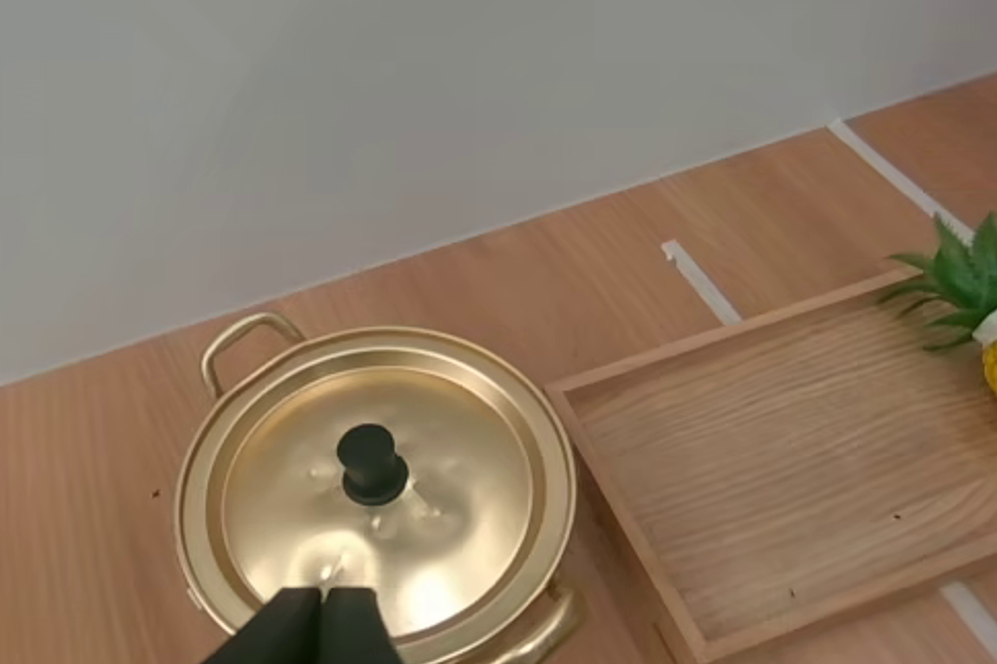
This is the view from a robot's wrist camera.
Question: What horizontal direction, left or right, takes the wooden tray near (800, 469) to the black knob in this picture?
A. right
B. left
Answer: B

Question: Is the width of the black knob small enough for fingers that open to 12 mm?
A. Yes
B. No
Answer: B

